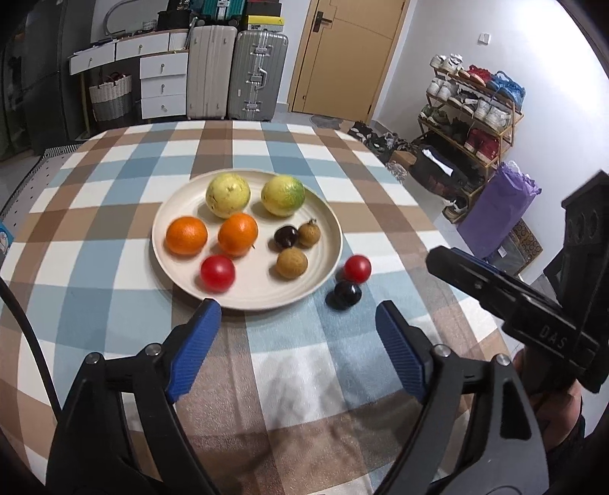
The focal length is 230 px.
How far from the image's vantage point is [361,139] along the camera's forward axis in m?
1.753

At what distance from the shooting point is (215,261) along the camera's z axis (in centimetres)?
18.4

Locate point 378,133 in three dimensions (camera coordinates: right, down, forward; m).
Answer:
(0.827, -1.072, 2.131)

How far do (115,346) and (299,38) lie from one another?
2.278 metres

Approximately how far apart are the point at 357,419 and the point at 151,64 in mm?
1854

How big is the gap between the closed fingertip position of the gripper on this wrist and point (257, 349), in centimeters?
7.8

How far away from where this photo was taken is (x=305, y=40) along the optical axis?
4.975 feet

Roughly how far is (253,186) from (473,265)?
26.7cm

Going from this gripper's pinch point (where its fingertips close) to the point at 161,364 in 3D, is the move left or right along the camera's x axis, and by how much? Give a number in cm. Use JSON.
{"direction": "left", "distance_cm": 4.9}

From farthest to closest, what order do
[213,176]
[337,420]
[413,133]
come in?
[413,133] → [213,176] → [337,420]

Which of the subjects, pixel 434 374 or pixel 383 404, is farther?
pixel 383 404

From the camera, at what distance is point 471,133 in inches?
40.02

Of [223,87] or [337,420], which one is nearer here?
[337,420]

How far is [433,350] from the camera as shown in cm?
7.1

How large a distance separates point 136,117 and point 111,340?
6.279 ft

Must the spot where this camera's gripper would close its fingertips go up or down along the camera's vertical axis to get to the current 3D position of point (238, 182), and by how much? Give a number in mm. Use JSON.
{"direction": "up", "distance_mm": 94}

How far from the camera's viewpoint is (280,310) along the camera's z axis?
0.203 m

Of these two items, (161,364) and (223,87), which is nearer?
(161,364)

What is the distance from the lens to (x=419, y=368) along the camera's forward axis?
66 mm

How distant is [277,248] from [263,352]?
112 millimetres

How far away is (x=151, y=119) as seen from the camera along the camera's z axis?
4.387 ft

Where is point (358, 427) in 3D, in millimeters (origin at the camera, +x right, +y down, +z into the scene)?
(49, 152, 138)

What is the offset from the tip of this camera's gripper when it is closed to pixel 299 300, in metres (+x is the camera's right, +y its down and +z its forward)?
(0.002, 0.024, 0.084)

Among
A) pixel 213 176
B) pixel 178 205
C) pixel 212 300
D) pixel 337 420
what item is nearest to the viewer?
pixel 212 300

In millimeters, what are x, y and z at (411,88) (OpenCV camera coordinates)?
(1075, -1413, 1695)

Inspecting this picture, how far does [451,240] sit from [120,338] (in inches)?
57.40

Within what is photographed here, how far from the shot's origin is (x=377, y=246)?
29.1 centimetres
